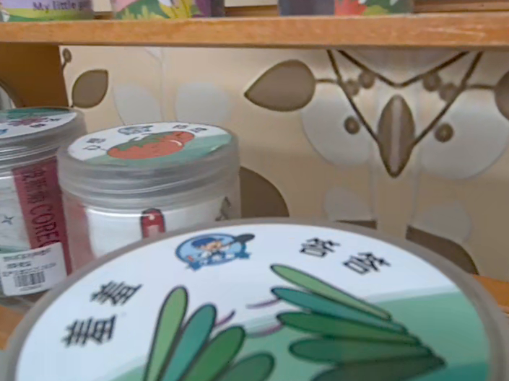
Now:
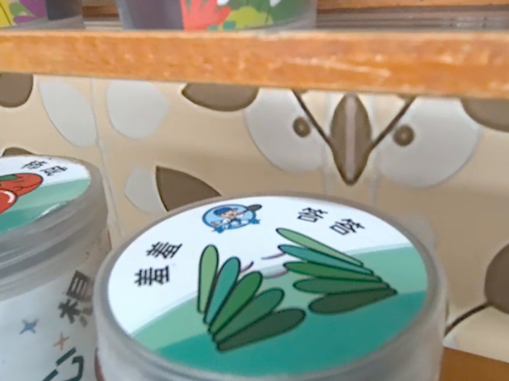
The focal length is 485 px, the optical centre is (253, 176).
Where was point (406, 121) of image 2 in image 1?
[446, 120]
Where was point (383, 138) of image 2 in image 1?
[425, 135]
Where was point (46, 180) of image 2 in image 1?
[196, 134]
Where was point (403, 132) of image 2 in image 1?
[444, 129]
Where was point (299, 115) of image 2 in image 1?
[350, 114]
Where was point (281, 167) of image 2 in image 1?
[331, 161]
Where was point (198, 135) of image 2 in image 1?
[257, 132]
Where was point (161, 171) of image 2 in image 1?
hidden
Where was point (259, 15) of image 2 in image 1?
[383, 10]
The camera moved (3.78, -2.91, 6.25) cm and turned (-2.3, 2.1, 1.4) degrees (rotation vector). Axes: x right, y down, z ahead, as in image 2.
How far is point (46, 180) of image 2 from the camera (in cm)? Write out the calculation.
Same point in image 1: (196, 134)
Lens distortion: small
With the camera's turn undone = (196, 134) rotated by (2.3, -2.1, -1.4) degrees = (176, 116)
Parallax in x = 176 − 46 = 130 px
Pixels from centre = 176 − 253 = -77 px
Depth = (focal length × move right − pixels from centre × move ahead) / parallax = (485 × 3.78 − (-77) × 6.25) / 130 = (1833.3 − (-481.25)) / 130 = 2314.55 / 130 = 17.8 cm
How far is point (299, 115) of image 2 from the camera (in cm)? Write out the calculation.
Same point in image 1: (350, 114)
Lens distortion: small
With the camera's turn undone = (350, 114) rotated by (2.3, -2.1, -1.4) degrees = (330, 92)
Parallax in x = 330 − 299 = 31 px
Pixels from centre = 330 − 253 = 77 px
Depth = (focal length × move right − pixels from centre × move ahead) / parallax = (485 × 3.78 − 77 × 6.25) / 31 = (1833.3 − 481.25) / 31 = 1352.05 / 31 = 43.6 cm
